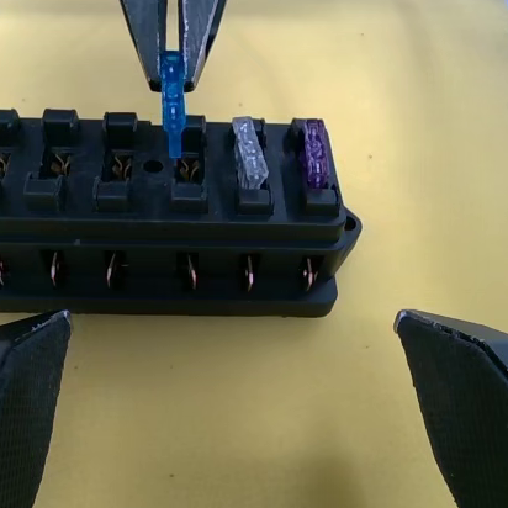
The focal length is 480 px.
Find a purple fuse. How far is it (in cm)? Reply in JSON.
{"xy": [313, 151], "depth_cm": 11.1}
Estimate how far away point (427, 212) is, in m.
0.145
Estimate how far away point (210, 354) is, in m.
0.120
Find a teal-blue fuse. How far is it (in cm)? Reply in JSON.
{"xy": [175, 104], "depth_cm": 10.2}
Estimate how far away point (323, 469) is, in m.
0.104
